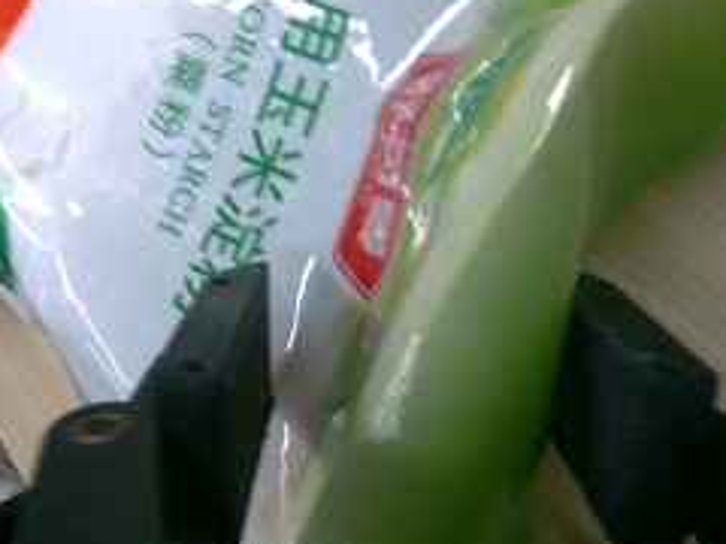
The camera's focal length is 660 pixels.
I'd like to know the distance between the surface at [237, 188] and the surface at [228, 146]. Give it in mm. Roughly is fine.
8

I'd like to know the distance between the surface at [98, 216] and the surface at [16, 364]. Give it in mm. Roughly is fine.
96

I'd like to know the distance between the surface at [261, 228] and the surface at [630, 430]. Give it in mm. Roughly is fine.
66

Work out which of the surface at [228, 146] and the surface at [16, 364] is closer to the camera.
surface at [228, 146]

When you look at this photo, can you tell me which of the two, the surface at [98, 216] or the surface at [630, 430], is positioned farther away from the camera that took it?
surface at [98, 216]

